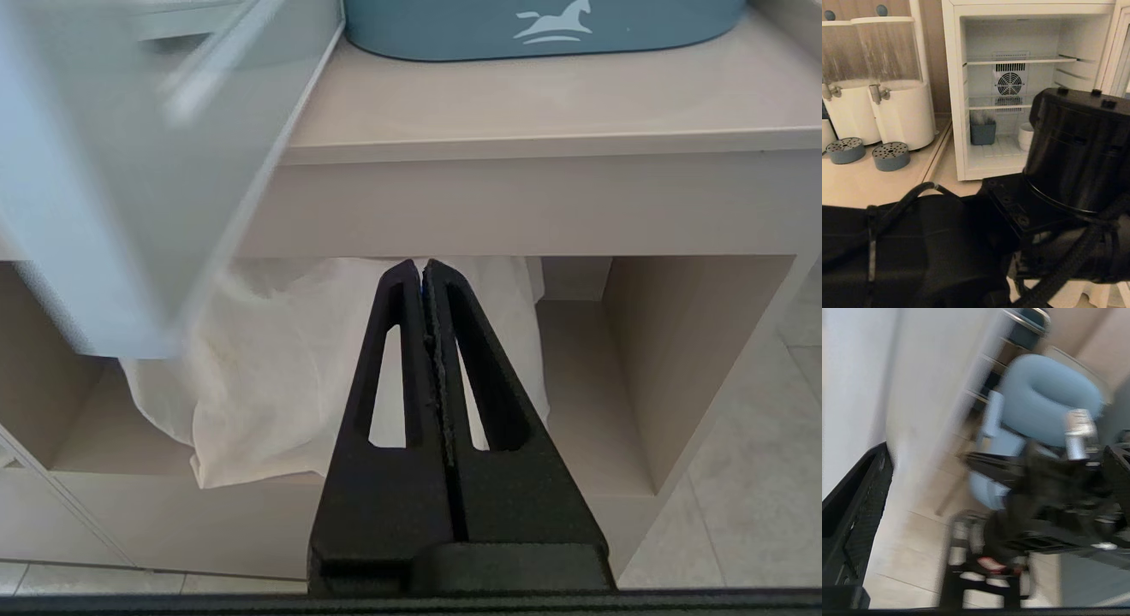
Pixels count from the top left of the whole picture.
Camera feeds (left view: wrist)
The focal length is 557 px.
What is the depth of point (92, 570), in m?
1.073
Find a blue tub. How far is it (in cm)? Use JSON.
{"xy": [425, 34], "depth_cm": 42.2}
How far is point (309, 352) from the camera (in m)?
0.666
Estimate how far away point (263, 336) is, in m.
0.661
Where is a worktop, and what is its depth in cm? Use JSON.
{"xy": [595, 111], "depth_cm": 36.2}
